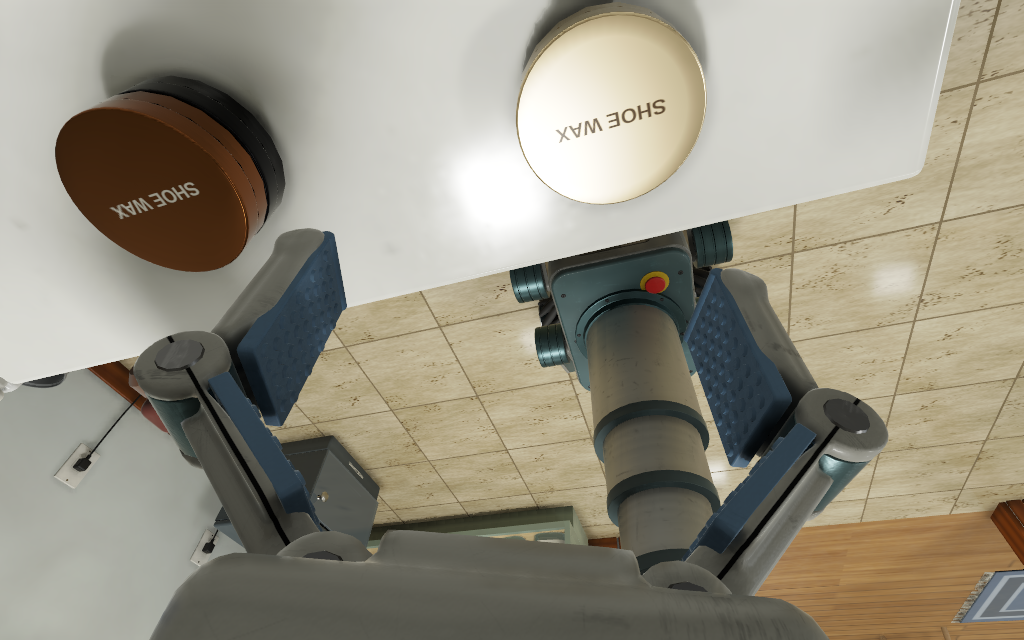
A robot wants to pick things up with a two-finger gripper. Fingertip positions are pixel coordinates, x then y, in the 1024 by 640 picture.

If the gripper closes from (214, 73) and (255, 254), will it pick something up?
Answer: Yes

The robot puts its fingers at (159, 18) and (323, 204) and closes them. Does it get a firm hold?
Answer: No

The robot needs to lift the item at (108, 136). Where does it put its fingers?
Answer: [[99, 80], [269, 239]]

